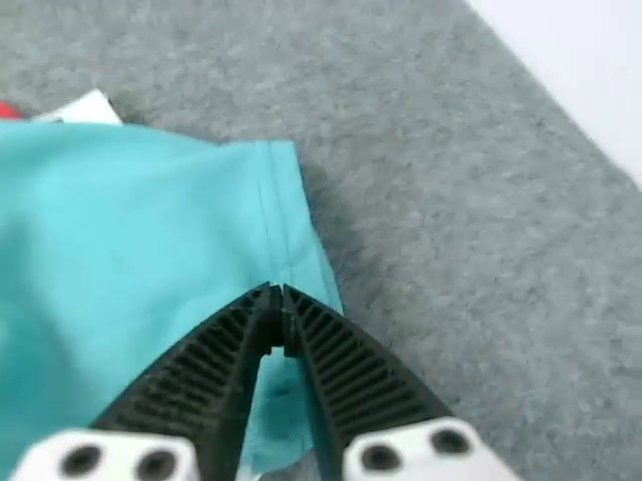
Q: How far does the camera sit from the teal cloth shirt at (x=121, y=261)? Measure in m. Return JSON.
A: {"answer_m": 0.157}
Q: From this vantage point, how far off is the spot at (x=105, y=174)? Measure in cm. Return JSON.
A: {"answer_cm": 17.0}
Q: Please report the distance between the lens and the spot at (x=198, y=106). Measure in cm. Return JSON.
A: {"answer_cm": 22.8}
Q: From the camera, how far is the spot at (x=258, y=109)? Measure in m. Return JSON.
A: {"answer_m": 0.232}
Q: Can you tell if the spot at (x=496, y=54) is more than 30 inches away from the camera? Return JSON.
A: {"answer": false}
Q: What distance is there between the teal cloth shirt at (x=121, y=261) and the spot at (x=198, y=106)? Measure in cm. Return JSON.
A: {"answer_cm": 10.3}
